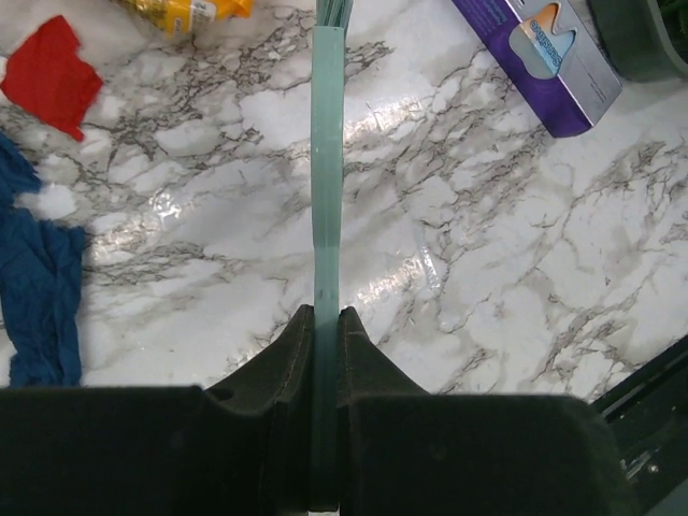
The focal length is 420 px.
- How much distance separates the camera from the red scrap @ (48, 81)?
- Approximately 0.249 m
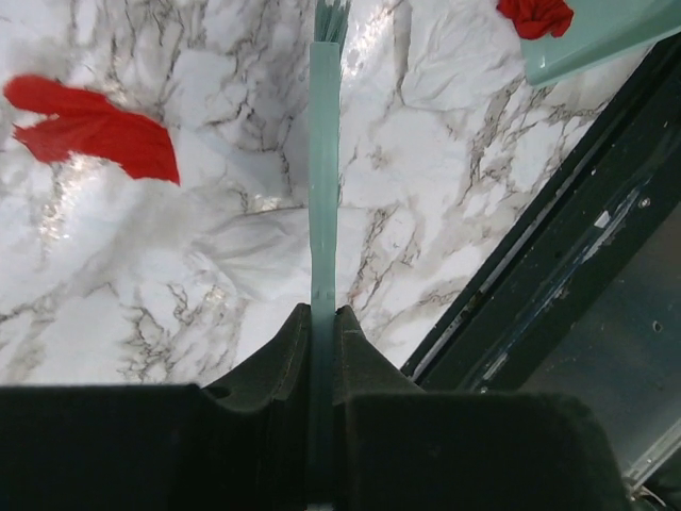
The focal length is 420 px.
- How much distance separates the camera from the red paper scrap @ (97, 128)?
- Approximately 0.220 m
